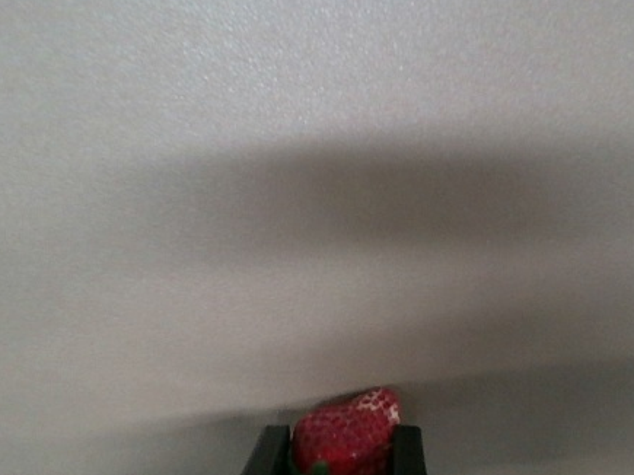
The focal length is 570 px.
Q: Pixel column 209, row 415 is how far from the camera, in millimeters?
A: 170 millimeters
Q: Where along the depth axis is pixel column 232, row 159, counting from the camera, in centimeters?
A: 15.2 centimeters
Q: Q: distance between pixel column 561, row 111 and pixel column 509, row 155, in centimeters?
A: 1.7 centimeters
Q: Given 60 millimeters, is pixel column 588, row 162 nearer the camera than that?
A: No
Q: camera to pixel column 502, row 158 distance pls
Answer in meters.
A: 0.145 meters
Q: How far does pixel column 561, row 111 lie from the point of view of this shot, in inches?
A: 5.6 inches
